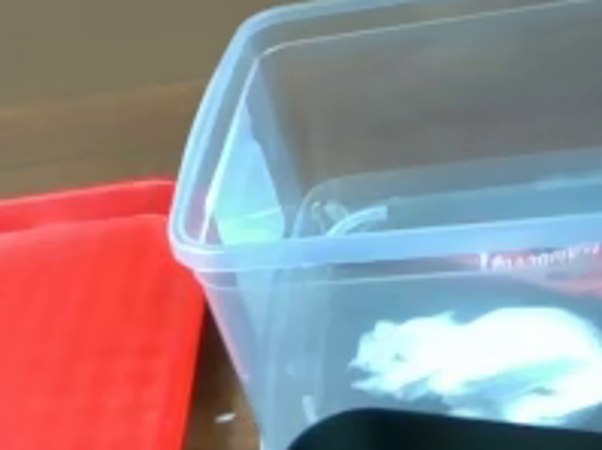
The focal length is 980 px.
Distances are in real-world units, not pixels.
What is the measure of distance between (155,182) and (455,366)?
0.240 meters

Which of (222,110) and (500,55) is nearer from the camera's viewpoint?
(222,110)

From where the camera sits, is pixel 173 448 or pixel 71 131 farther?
pixel 71 131

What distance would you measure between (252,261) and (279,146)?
0.472 feet

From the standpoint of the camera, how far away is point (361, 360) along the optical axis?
0.298 metres

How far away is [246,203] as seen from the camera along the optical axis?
0.359 m

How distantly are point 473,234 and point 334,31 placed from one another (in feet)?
0.568

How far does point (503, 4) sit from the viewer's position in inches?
16.01

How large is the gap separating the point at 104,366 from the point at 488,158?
0.633 ft

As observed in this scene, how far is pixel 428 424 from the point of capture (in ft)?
0.969

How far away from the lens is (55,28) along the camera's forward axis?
24.78 inches

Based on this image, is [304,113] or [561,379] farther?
[304,113]

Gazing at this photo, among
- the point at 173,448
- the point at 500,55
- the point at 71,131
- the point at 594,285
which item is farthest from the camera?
the point at 71,131

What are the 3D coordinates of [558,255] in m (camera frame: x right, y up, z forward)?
(0.065, -0.007, 0.265)

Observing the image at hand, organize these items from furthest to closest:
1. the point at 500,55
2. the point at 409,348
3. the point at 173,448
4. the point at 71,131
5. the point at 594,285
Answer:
the point at 71,131 → the point at 500,55 → the point at 173,448 → the point at 409,348 → the point at 594,285

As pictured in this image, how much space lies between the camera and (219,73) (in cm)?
37.5

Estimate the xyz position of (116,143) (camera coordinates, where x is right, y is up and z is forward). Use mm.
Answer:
(-111, 49, 578)

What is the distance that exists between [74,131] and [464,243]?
392 mm

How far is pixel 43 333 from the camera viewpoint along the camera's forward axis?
0.431m

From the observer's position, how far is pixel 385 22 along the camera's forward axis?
41.3 cm

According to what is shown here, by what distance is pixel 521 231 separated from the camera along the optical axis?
0.263m

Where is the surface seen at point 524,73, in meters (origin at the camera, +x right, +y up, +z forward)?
(0.094, 0.065, 0.425)

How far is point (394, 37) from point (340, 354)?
168 millimetres
